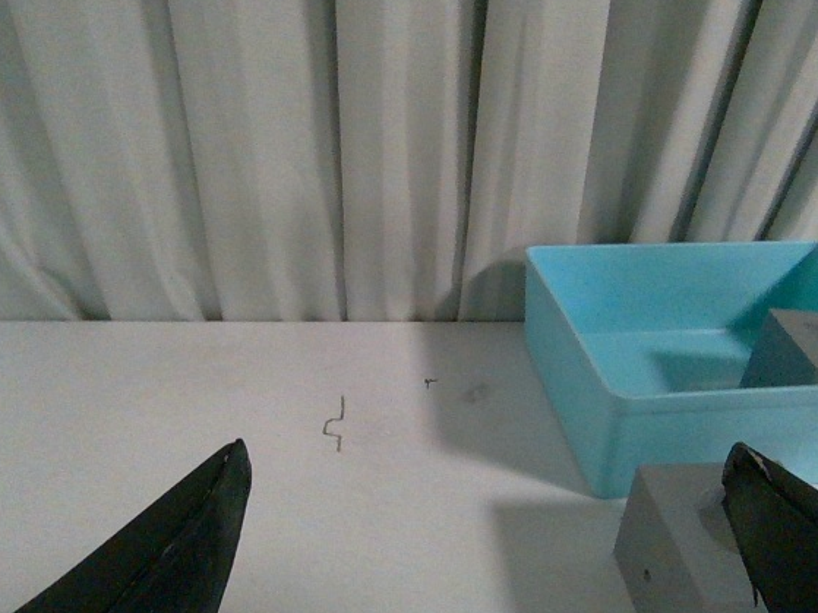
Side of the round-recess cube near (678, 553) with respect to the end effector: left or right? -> right
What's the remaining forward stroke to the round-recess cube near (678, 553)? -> 0.120 meters
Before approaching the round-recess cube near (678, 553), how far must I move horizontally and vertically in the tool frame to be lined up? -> 0.122 meters to the right / 0.179 meters down
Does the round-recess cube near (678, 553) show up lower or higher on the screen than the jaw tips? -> lower
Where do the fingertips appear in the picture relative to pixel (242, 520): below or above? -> above
